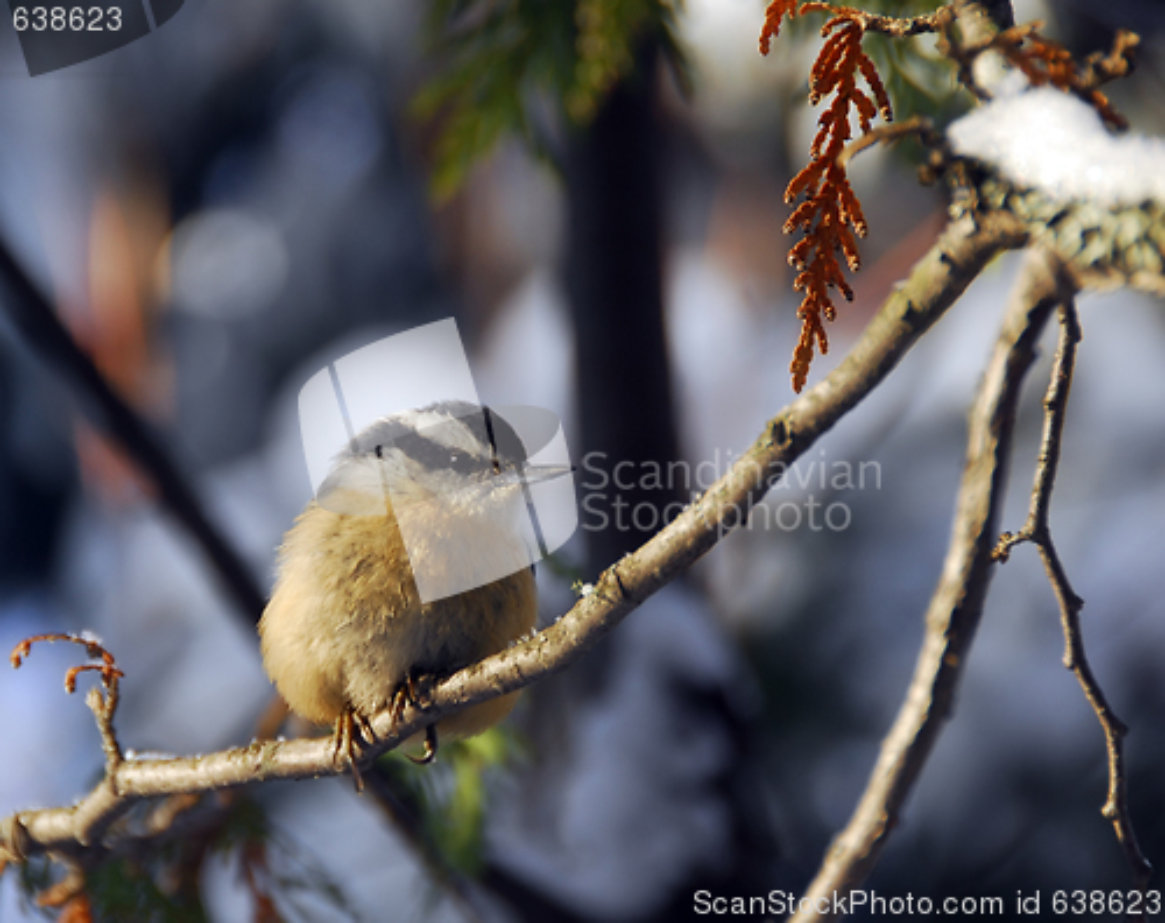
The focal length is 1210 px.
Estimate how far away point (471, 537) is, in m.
0.398
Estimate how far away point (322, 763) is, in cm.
36.1
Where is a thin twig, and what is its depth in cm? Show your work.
Pixel: (1065, 588)
Opposite edges: (1065, 294), (1140, 886)
Apparent span = sqrt((1140 - 1065)**2 + (886 - 294)**2) = 597 px
True span ~ 12.4 cm
Depth = focal length * true span / apparent span = 1210 * 12.4 / 597 = 25.1 cm
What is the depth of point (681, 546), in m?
0.265
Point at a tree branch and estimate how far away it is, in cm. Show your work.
Pixel: (944, 600)
Opposite edges: (832, 917), (1042, 255)
Apparent span = sqrt((1042 - 832)**2 + (917 - 255)**2) = 695 px
True span ~ 15.7 cm
Depth = focal length * true span / apparent span = 1210 * 15.7 / 695 = 27.3 cm
